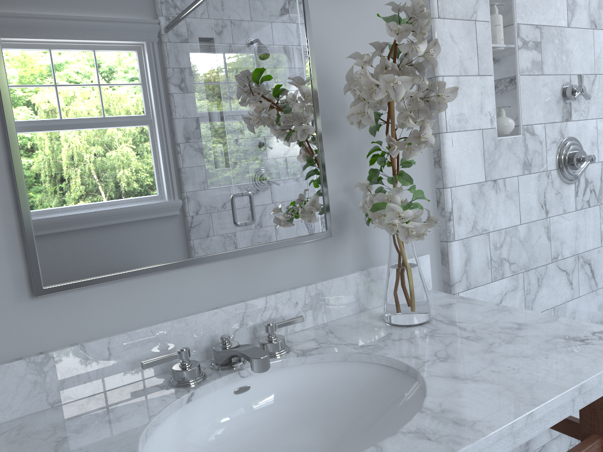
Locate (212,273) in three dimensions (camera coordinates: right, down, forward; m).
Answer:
(-0.20, 0.11, 1.20)

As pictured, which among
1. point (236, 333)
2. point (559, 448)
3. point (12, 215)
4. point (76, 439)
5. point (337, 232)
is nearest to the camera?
point (76, 439)

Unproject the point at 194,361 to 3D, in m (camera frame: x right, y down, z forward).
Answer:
(-0.22, 0.28, 1.10)

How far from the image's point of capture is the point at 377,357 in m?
1.11

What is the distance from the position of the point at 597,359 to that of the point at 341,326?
1.87 ft

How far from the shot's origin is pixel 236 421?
3.57ft

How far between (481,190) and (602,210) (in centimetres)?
87

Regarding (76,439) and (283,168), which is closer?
(76,439)

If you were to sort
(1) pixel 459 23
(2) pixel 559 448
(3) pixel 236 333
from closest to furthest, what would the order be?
(3) pixel 236 333 < (2) pixel 559 448 < (1) pixel 459 23

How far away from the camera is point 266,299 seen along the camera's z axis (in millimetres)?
1260

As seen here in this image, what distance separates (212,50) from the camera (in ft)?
3.77

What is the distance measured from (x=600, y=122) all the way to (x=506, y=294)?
5.15ft

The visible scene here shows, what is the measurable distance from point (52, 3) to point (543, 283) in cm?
373

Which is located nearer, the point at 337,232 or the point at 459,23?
the point at 337,232

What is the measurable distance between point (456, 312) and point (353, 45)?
748 millimetres

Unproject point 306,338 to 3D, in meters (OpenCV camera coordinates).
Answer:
(0.01, 0.27, 1.26)

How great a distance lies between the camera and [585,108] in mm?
4144

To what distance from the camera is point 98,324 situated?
1.08 meters

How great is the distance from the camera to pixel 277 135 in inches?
49.1

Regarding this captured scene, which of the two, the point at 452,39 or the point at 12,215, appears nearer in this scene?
the point at 12,215

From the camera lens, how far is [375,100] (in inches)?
42.7

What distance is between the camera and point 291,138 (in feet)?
4.16

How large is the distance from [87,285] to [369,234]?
0.74m
